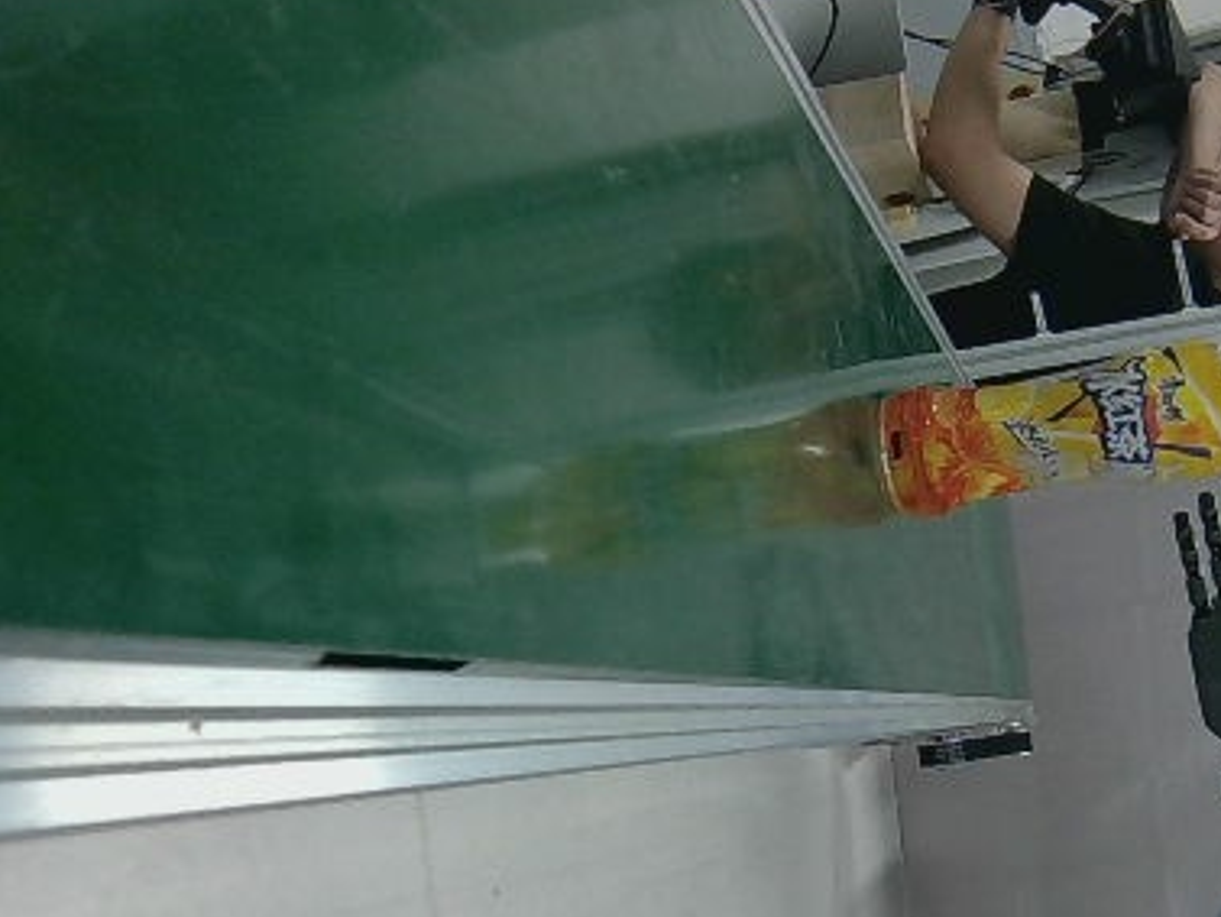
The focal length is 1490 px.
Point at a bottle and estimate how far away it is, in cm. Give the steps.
Pixel: (973, 455)
Edges: (1102, 366), (1118, 478)
Size in the image = sqrt((1118 - 1102)**2 + (478 - 366)**2) = 113 px
Real size ~ 6.3 cm
Distance = focal length * real size / size in the image = 1490 * 6.3 / 113 = 83.1 cm
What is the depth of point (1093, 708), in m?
1.750
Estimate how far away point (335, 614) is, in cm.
20.9
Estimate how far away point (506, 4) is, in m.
0.300
